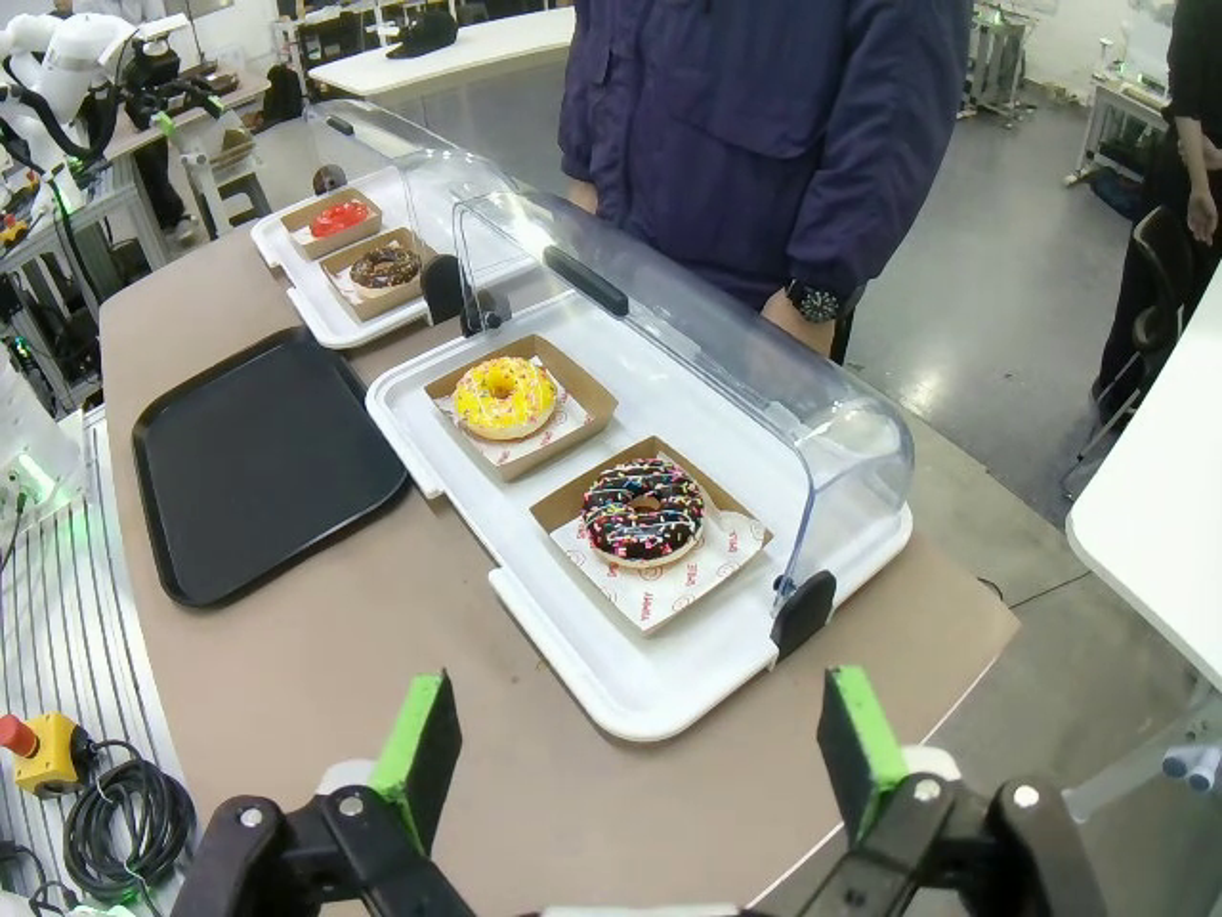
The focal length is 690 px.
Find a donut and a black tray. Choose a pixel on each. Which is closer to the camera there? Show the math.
Donut: pixel (642, 511), depth: about 52.0 cm
Black tray: pixel (264, 463), depth: about 62.8 cm
Compare the depths: 52.0 < 62.8
Closer to the camera: donut
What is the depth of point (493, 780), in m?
0.42
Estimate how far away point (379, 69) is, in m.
1.74
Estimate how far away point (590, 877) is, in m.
0.38
